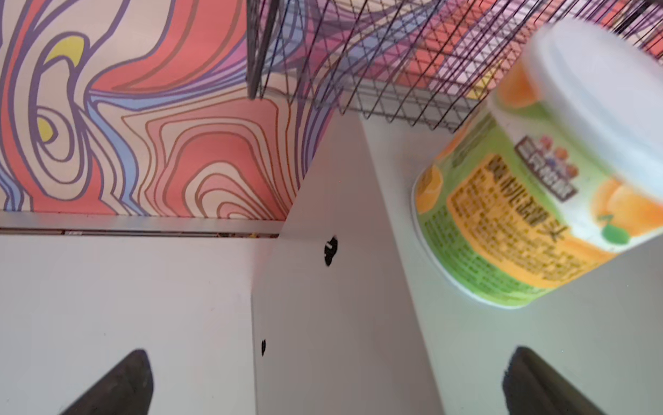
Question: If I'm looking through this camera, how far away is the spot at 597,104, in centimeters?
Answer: 10.3 cm

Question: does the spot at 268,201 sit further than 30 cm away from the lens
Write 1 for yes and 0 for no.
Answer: 1

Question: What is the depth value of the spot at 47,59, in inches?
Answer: 12.3 in

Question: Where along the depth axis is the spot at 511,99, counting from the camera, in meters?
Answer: 0.123 m

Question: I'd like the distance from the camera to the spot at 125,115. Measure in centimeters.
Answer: 37.6 cm

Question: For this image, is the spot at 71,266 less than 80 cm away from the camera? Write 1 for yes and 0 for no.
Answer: 1

